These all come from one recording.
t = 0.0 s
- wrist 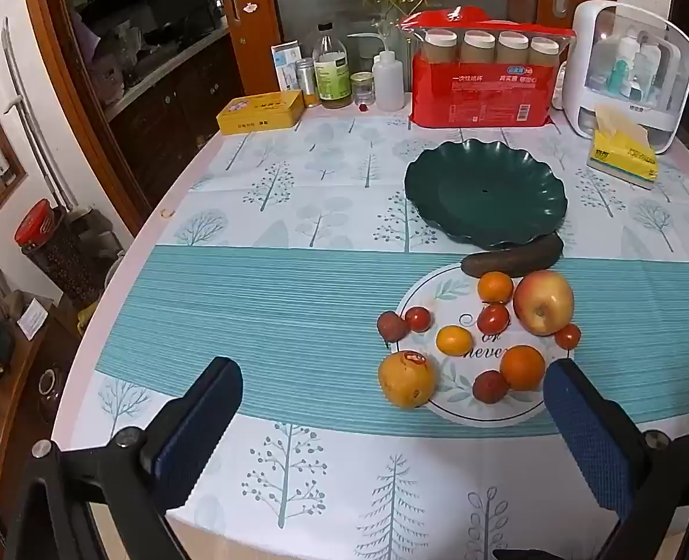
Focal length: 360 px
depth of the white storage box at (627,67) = 0.460 m
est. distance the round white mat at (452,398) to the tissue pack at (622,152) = 0.510 m
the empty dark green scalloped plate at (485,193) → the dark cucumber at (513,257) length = 0.150 m
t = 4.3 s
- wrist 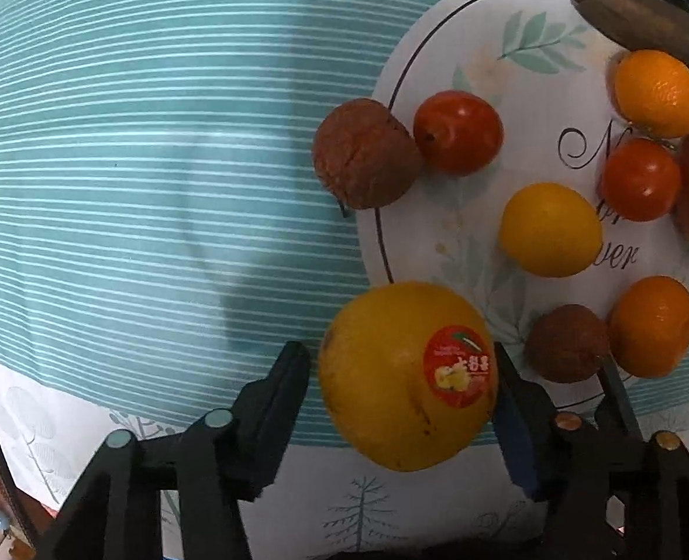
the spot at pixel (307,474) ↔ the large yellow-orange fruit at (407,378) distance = 0.112 m
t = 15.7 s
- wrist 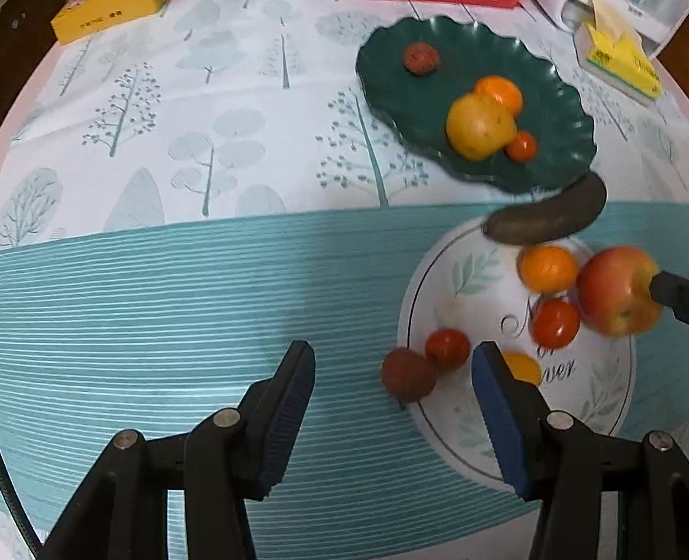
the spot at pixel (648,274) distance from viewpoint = 0.170 m
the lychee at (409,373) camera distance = 0.184 m
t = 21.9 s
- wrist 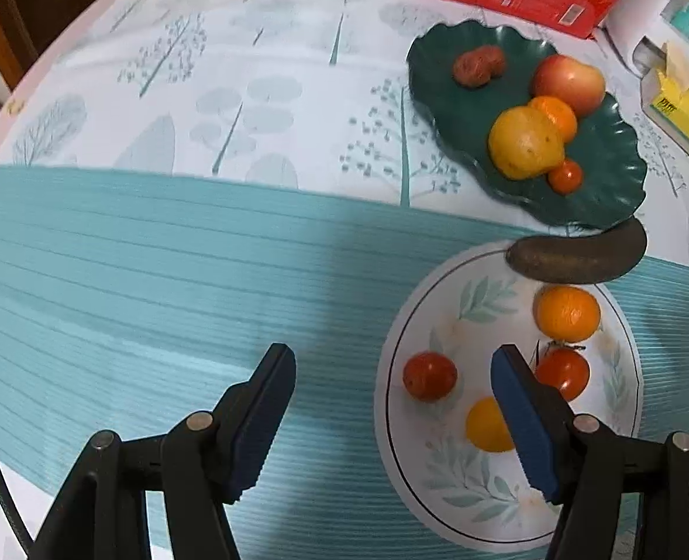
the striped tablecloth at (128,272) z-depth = 0.194 m
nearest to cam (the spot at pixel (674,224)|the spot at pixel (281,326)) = The spot at pixel (281,326)
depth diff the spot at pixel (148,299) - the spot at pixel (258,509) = 0.031 m
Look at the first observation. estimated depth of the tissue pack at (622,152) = 0.452 m
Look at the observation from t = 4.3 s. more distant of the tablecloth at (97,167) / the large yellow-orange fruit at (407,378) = The tablecloth
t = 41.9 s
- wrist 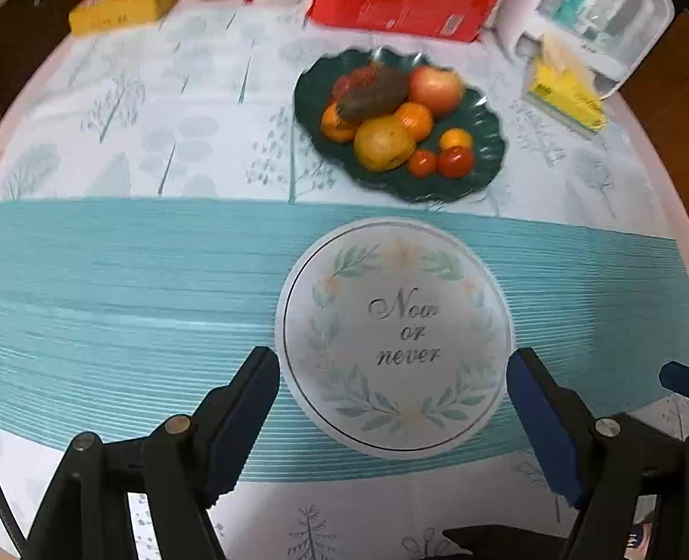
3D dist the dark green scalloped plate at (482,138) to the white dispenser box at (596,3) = 0.417 m
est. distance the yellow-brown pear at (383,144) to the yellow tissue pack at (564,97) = 0.337 m
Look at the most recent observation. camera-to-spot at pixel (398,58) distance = 0.393 m
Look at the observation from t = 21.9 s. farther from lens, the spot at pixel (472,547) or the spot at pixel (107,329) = The spot at pixel (107,329)
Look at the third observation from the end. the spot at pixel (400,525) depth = 0.177 m
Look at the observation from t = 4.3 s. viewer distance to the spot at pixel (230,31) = 0.116 m
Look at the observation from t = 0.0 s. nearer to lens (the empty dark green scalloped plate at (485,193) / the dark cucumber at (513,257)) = The dark cucumber
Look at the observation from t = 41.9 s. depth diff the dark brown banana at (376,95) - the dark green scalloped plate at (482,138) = -0.081 m
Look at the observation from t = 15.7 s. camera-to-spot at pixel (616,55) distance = 0.309 m
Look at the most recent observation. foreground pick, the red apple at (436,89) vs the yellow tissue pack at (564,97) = The red apple
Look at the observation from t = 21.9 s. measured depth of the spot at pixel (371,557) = 0.153 m
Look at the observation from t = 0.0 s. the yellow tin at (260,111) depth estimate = 0.689 m
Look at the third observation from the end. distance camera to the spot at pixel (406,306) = 0.225 m
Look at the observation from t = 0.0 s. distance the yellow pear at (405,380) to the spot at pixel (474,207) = 0.288 m
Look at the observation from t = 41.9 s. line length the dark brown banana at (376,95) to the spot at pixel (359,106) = 0.026 m
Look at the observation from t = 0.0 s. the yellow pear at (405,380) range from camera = 0.302 m
